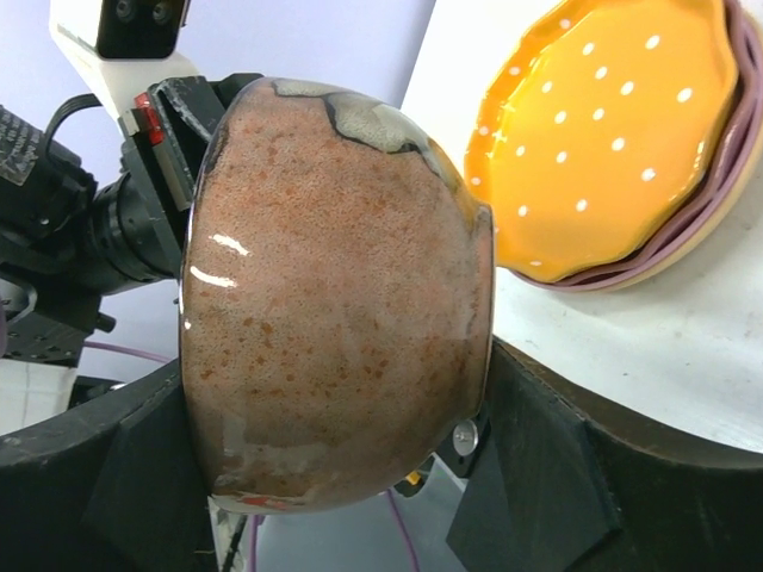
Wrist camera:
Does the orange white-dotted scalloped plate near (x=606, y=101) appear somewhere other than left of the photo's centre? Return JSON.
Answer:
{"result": "yes"}
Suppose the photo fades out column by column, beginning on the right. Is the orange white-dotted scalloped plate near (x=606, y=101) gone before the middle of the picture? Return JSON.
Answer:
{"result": "yes"}
